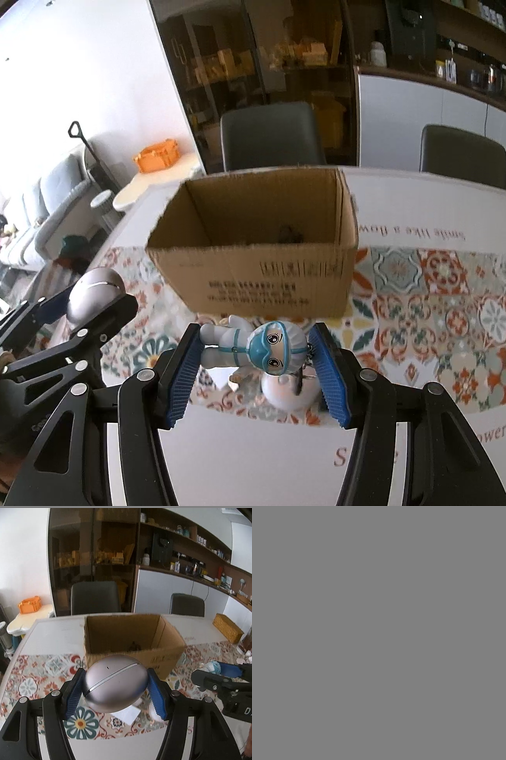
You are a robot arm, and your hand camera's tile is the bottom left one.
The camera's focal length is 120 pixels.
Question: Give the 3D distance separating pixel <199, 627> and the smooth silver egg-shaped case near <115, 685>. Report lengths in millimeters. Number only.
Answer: 768

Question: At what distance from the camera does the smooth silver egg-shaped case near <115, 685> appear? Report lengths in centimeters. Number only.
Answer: 8.9

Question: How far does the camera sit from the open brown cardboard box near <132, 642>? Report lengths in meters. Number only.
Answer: 0.409

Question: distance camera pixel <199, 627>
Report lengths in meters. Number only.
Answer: 0.676

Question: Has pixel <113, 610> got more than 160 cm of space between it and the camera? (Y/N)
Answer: N

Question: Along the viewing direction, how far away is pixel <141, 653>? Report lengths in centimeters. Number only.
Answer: 23.0

